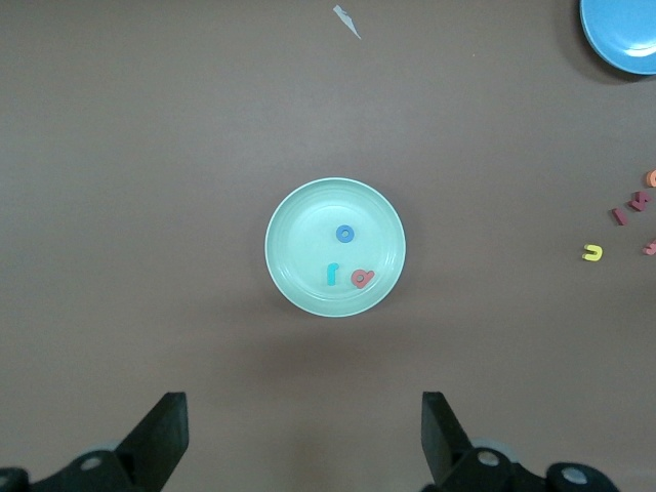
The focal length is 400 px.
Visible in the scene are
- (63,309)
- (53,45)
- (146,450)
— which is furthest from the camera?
(63,309)

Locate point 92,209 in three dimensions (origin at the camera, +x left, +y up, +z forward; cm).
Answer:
(34.4, 5.9, 56.9)

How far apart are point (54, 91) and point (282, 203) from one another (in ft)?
1.158

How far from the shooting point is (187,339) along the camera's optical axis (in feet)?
1.960

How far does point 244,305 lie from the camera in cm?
59.2

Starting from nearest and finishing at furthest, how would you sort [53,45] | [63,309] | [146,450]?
1. [146,450]
2. [53,45]
3. [63,309]

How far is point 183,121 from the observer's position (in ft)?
1.822

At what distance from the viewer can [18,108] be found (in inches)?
21.58

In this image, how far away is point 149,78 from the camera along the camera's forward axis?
1.793 feet

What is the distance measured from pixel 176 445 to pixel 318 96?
50.5cm

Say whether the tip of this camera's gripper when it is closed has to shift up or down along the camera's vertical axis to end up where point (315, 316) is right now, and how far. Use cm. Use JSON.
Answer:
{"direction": "down", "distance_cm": 3.6}

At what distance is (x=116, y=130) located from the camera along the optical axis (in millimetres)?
555

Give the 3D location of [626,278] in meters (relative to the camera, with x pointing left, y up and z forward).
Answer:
(-0.451, -0.042, 0.600)

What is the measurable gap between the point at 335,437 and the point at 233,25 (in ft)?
2.050

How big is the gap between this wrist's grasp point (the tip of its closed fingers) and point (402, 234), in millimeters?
414

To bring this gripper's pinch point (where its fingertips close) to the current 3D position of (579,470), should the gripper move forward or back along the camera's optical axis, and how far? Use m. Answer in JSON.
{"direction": "back", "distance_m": 0.069}

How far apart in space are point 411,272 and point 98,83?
1.694 feet

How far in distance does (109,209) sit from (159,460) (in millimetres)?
533

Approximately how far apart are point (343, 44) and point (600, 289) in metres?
0.526

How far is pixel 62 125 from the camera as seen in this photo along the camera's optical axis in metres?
0.552

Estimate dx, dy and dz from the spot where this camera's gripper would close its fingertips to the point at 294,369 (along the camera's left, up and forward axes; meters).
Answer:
(0.045, -0.120, 0.443)

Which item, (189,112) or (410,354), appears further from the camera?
(410,354)

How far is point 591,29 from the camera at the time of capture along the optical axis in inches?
20.92

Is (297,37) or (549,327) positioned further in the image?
(549,327)

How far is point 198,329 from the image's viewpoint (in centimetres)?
59.6

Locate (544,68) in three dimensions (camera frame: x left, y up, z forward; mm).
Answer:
(-302, 258, 556)

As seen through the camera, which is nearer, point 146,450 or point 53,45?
point 146,450
